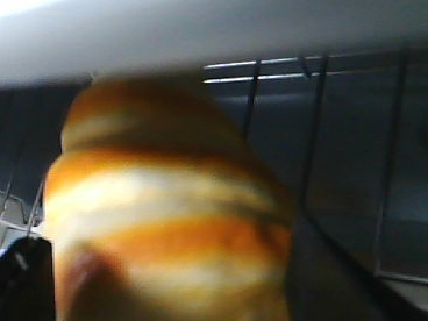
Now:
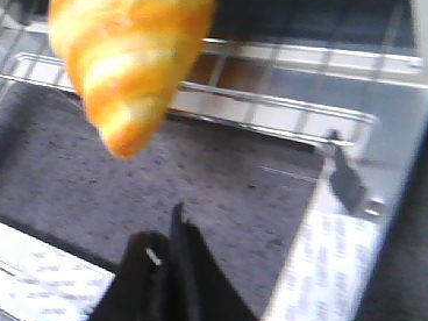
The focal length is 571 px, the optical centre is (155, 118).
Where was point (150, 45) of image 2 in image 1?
out of view
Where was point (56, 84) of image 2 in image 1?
out of view
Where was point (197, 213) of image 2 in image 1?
out of view
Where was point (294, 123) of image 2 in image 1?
out of view
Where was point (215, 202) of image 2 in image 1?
out of view
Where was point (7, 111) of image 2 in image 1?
out of view
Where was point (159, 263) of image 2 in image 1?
on the gripper
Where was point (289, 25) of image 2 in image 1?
out of view
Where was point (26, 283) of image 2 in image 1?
out of view
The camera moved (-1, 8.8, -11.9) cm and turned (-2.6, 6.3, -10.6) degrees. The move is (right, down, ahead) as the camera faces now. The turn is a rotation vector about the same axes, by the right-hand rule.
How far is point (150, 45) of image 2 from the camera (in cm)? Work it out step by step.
In image 1: out of view, so can't triangulate
Depth ~ 23.9 cm
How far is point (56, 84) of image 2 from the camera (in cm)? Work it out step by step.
In image 1: out of view, so can't triangulate
Depth ~ 35.8 cm
